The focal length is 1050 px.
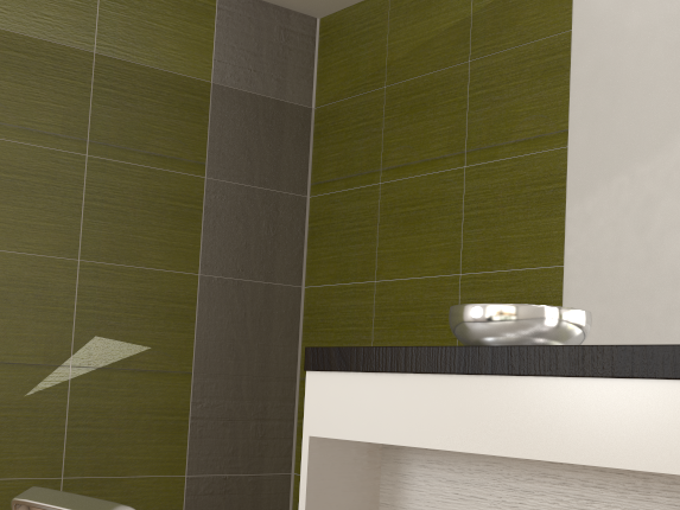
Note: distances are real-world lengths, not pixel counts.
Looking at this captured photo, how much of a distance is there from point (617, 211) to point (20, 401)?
7.52ft

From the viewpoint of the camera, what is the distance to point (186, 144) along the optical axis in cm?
451

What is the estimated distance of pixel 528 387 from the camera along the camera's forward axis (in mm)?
1790

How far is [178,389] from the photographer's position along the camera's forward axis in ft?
14.4

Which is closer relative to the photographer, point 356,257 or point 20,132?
point 20,132

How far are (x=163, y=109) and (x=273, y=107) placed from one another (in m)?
0.54

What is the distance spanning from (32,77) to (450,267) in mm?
1744

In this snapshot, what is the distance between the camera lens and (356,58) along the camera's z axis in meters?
4.68

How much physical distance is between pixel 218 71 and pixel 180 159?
0.44 m

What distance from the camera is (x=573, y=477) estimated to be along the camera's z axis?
1.94m

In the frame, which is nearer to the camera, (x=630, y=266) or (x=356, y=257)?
(x=630, y=266)

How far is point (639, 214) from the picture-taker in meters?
3.31

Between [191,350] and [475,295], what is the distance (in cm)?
128

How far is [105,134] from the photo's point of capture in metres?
4.29

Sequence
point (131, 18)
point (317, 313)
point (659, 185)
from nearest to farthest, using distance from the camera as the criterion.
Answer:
point (659, 185), point (131, 18), point (317, 313)

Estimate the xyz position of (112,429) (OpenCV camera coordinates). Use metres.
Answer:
(-0.89, 0.69, 4.21)

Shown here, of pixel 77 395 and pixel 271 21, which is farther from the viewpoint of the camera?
pixel 271 21

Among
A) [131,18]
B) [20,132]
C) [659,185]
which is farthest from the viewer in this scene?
[131,18]

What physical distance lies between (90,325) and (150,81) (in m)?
1.03

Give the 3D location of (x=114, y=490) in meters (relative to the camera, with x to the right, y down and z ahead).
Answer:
(-0.89, 0.93, 4.20)

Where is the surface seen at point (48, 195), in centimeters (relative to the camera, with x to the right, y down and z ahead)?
(-111, -23, 414)

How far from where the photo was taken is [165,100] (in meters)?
4.46

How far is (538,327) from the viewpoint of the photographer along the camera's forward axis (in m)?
2.13
